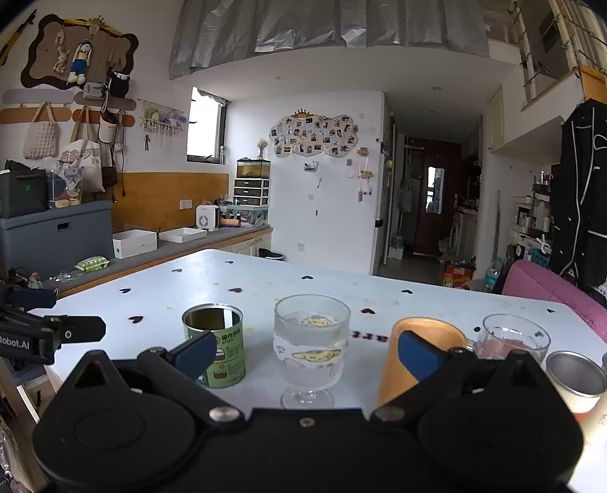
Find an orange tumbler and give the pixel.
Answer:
(394, 369)

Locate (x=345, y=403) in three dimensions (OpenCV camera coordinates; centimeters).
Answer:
(4.0, 15.8, 28.9)

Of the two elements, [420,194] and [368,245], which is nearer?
[368,245]

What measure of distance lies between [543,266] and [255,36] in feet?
7.552

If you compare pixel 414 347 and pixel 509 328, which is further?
pixel 509 328

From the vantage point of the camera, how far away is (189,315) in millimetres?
313

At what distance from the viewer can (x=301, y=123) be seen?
2.582m

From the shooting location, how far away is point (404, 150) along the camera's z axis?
399.8cm

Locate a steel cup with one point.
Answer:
[574, 376]

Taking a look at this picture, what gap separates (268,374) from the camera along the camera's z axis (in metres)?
0.338

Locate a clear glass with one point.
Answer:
(513, 339)

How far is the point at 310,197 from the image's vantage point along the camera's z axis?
2.722m

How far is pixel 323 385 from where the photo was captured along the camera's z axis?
24.7 cm

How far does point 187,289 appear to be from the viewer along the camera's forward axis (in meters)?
0.582

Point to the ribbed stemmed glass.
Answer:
(310, 349)

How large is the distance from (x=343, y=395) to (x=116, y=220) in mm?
2118

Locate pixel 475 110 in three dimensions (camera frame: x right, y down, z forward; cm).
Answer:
(163.7, -151.4, 213.1)

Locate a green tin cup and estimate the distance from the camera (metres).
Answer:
(232,355), 0.301 metres

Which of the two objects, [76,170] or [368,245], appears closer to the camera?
[76,170]

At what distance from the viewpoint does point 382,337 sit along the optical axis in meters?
0.443

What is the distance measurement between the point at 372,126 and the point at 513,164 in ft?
4.441

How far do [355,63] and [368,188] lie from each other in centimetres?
115.8
